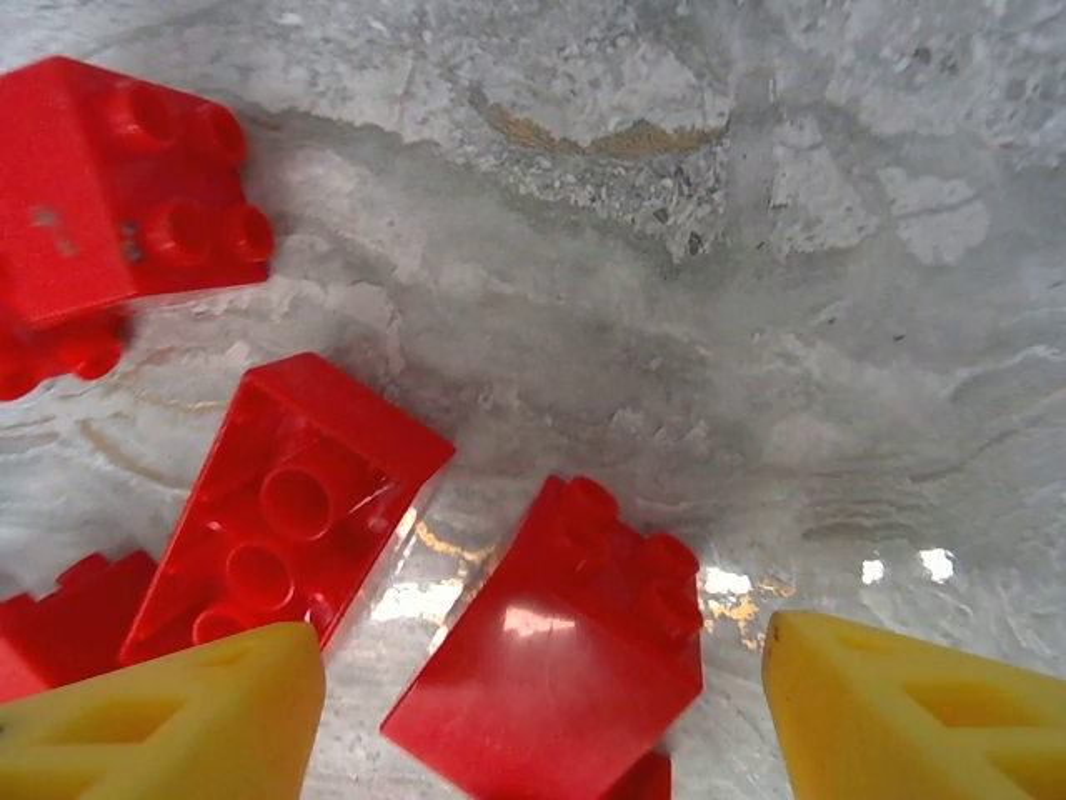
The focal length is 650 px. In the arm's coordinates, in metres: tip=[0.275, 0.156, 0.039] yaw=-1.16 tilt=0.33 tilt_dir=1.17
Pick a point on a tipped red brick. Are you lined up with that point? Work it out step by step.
Tipped red brick: pixel (558, 667)
Going straight down, the gripper lands at: (542, 647)
Gap right in the picture ~ 0.004 m
Gap up in the picture ~ 0.001 m
Picture right, in the arm's axes = (cos(yaw), sin(yaw)) = (cos(-1.16), sin(-1.16)) = (0.399, -0.917)
Picture up, in the arm's axes = (-sin(yaw), cos(yaw)) = (0.917, 0.399)
Move = gap right * picture right + gap up * picture up = 0.004 * (0.399, -0.917) + 0.001 * (0.917, 0.399) = (0.003, -0.003) m
New position = tip + move = (0.275, 0.156) + (0.003, -0.003) = (0.278, 0.153) m
Distance to move = sqrt(0.003**2 + (-0.003)**2) = 0.004 m
Lined up (within 0.02 m)? 0.004 < 0.02, so yes
